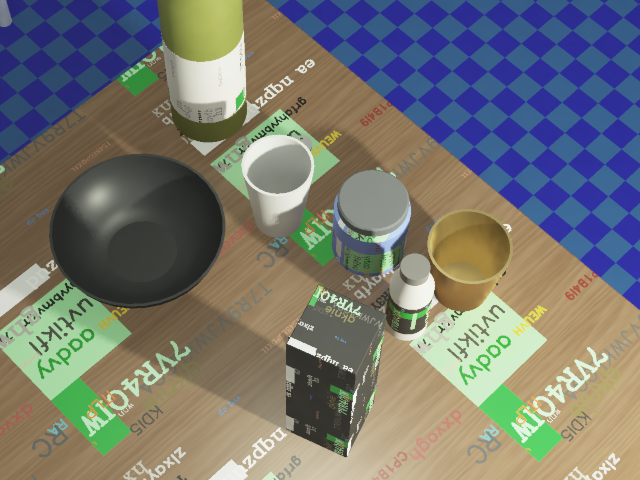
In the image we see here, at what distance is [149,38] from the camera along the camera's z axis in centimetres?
265.8

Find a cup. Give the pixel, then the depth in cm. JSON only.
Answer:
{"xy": [278, 175], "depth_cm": 151.7}

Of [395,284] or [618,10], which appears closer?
[395,284]

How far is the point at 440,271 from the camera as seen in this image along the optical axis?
4.620 feet

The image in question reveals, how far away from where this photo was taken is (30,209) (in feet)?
5.047

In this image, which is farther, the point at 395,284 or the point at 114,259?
the point at 114,259

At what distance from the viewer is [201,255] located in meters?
1.494

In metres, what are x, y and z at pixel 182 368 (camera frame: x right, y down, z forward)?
(-0.144, 0.135, 1.449)

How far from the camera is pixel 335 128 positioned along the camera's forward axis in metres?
1.600

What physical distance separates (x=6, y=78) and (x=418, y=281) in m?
1.459

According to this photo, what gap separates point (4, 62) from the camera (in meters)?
2.623

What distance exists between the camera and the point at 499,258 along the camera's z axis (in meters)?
1.458

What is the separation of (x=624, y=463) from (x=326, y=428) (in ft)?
1.021

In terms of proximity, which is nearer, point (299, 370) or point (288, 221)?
point (299, 370)

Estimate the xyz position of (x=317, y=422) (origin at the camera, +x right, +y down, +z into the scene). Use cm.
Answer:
(-0.2, 18.0, 135.8)

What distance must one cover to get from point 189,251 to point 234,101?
0.176 meters

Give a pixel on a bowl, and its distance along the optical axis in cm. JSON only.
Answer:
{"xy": [137, 230], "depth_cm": 152.4}

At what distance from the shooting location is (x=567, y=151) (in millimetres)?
2553

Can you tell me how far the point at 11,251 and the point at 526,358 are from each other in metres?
0.571
